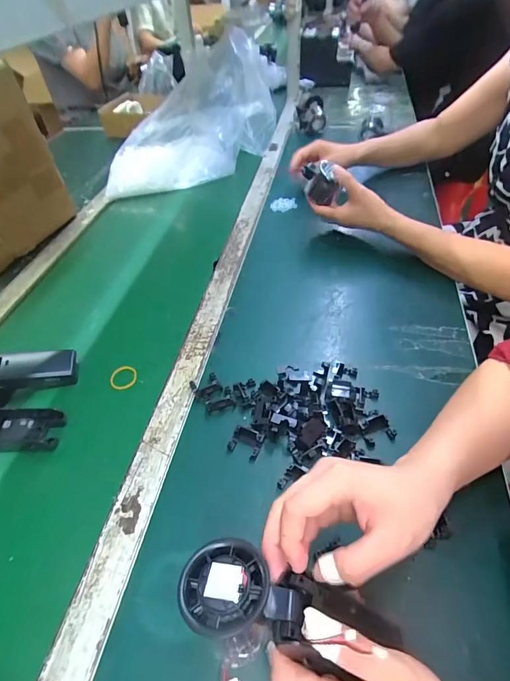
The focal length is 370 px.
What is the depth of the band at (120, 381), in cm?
50.7
